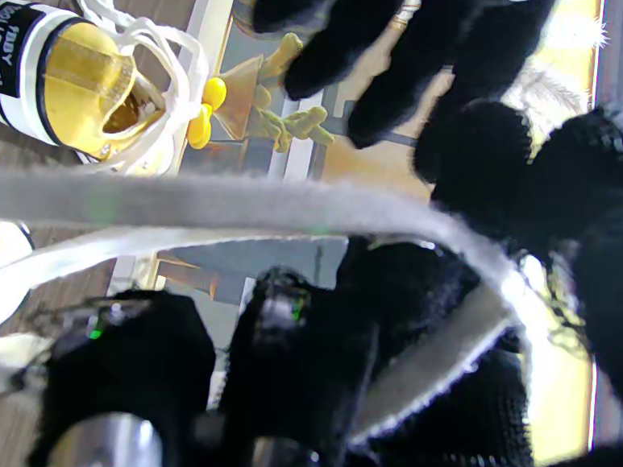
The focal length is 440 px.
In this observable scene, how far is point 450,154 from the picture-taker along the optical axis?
0.093 metres

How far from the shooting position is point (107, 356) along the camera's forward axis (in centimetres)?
6.0

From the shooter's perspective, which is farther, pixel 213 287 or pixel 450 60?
pixel 213 287

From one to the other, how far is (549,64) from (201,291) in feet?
1.702

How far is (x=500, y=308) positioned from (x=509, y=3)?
115 millimetres

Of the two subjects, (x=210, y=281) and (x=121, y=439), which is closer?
(x=121, y=439)

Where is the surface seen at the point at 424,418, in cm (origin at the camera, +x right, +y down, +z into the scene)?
(1.9, 3.2, 7.8)

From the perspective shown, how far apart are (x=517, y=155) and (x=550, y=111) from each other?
21.61 inches

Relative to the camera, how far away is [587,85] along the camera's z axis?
22.44 inches

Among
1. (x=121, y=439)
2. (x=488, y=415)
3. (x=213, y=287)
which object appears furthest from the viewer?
(x=213, y=287)

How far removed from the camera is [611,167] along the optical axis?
0.076m

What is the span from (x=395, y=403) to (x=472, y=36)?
12.5cm

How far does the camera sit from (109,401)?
0.055 metres

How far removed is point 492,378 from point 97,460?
0.212 ft

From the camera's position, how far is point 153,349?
0.062 metres

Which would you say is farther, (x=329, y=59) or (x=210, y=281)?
(x=210, y=281)

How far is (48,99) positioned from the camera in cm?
19.0

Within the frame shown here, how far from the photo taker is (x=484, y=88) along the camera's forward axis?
0.480 feet

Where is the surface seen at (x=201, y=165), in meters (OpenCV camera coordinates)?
(-0.131, -0.081, 0.514)

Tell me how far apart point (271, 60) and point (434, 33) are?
1.498ft

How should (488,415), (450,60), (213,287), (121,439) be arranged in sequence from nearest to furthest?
(121,439) < (488,415) < (450,60) < (213,287)

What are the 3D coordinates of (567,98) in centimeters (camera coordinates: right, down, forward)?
(32.5, -17.2, 55.9)

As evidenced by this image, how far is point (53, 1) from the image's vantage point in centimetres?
24.3
